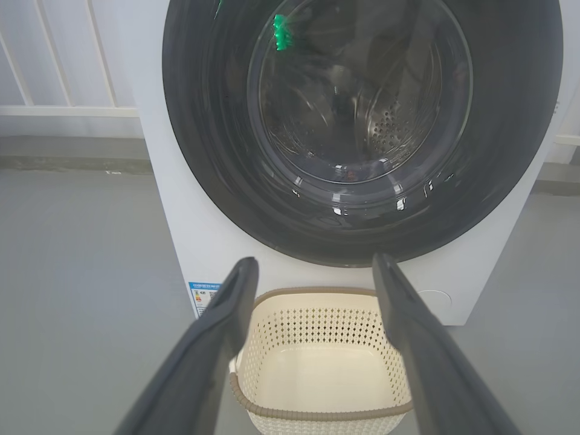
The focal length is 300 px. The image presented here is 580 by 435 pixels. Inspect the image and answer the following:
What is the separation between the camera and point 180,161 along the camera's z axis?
42.9cm

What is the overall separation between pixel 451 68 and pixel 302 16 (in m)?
0.188

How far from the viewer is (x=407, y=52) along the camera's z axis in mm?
341

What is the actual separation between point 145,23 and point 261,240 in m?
0.301

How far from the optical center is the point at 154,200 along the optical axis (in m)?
0.999

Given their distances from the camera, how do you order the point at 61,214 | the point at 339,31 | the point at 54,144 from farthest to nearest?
the point at 54,144 → the point at 61,214 → the point at 339,31

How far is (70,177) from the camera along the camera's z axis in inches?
44.74

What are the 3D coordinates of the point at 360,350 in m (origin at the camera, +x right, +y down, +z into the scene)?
(0.134, 0.252, 0.560)

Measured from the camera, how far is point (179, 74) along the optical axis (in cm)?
33.7

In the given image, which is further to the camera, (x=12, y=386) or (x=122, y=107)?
(x=122, y=107)

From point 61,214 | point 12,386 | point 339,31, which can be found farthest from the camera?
point 61,214

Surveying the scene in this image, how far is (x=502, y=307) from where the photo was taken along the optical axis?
634 mm

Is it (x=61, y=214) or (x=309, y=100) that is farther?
(x=61, y=214)

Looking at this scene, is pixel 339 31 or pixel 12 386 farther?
pixel 12 386

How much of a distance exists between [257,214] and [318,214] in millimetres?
88

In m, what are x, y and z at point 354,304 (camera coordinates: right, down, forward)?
(0.117, 0.158, 0.532)

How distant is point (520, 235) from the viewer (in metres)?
0.872

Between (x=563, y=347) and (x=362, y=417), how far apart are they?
0.512 metres

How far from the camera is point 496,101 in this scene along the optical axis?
0.323m

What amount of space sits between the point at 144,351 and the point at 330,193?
455 millimetres

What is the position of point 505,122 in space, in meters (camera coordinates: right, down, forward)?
(0.260, -0.115, 0.328)

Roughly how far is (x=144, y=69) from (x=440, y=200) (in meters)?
0.414

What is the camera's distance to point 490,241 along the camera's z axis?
1.512 feet
